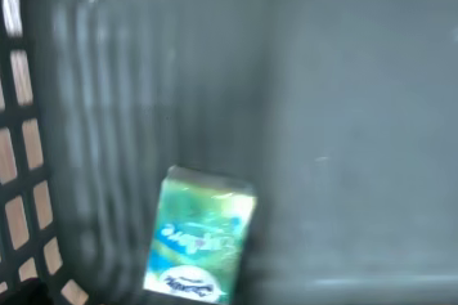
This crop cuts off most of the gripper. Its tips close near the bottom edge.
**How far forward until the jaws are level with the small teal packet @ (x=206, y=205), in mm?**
126

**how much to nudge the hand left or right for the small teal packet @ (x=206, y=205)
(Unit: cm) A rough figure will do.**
left by 3

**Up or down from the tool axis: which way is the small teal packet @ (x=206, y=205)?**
down

